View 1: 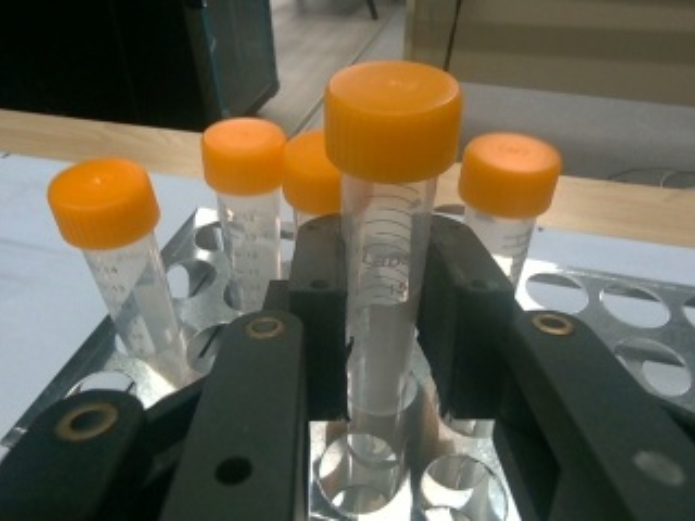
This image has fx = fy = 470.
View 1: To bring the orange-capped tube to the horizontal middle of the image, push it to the left.
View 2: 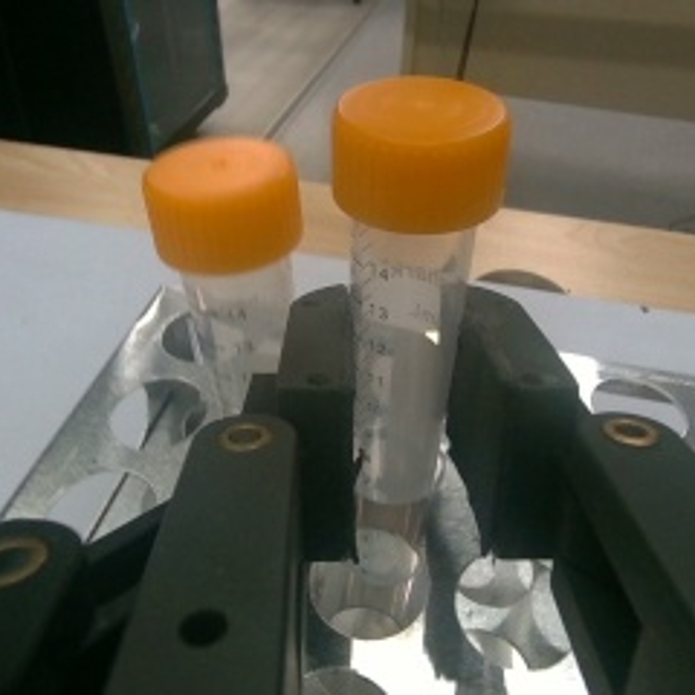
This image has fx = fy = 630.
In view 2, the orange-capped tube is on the left.
